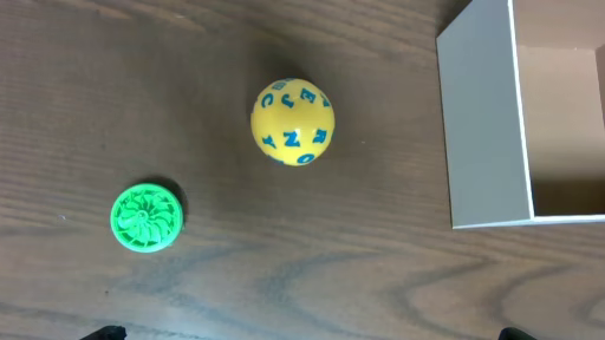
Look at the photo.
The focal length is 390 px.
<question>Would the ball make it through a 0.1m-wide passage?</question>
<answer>yep</answer>
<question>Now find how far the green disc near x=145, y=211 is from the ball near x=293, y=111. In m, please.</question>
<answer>approximately 0.132m</answer>
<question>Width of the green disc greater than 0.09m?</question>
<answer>nope</answer>
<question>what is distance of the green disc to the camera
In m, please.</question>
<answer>approximately 0.285m</answer>
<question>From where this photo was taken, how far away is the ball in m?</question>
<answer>approximately 0.272m</answer>
